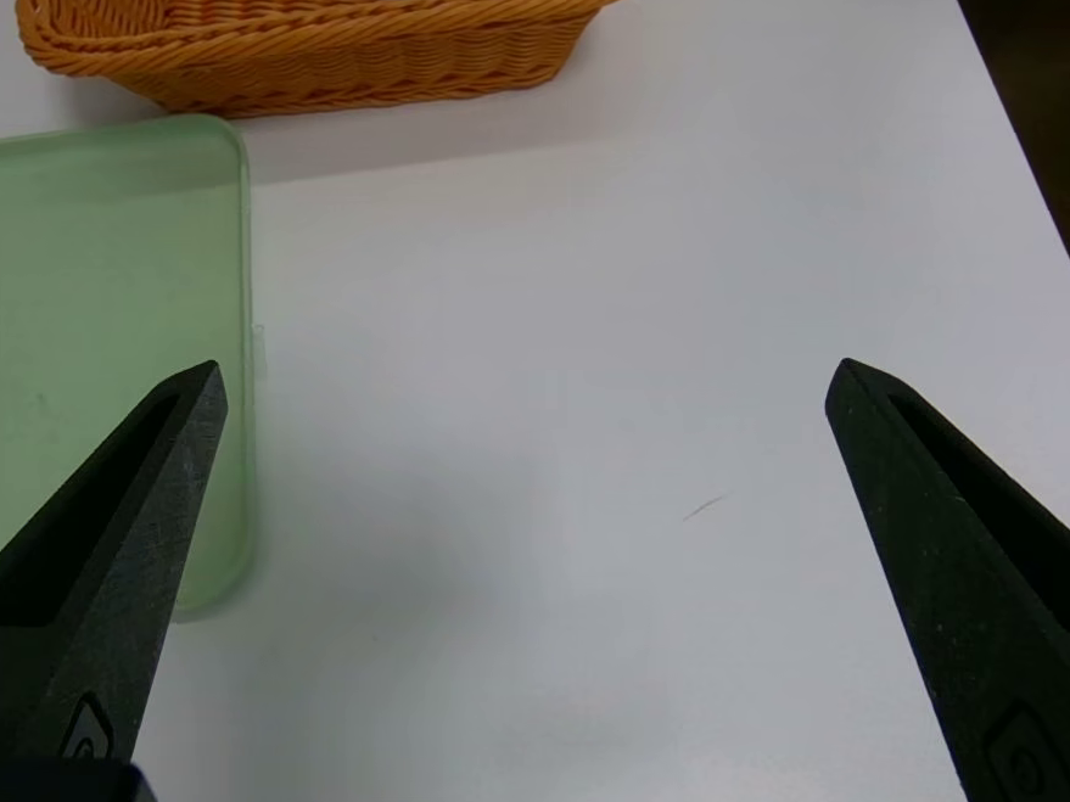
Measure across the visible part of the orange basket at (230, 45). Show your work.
Physical size ≈ 26.1 cm
Edge pixels: (26, 46), (572, 46)
Size in the image = 572 - 26 = 546 px
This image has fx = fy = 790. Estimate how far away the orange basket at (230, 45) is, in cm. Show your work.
Depth = focal length × physical size / size in the image = 790 × 26.1 / 546 = 37.8 cm
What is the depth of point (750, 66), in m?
0.438
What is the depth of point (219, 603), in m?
0.350
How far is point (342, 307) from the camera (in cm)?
39.8
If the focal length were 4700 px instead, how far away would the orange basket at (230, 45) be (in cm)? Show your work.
Depth = focal length × physical size / size in the image = 4700 × 26.1 / 546 = 224.7 cm
